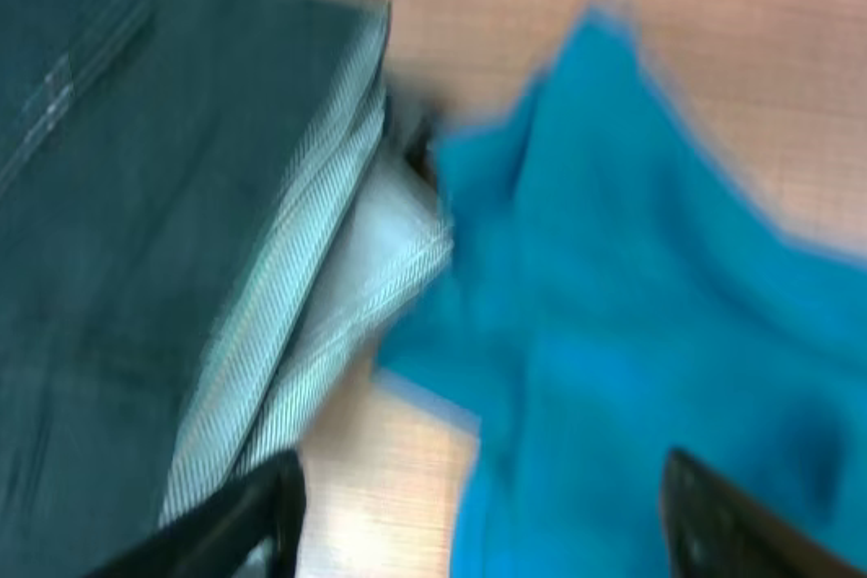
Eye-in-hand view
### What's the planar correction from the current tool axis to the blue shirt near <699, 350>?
Right: 4.7 in, down: 3.5 in

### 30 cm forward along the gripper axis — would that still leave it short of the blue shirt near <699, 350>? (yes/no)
No

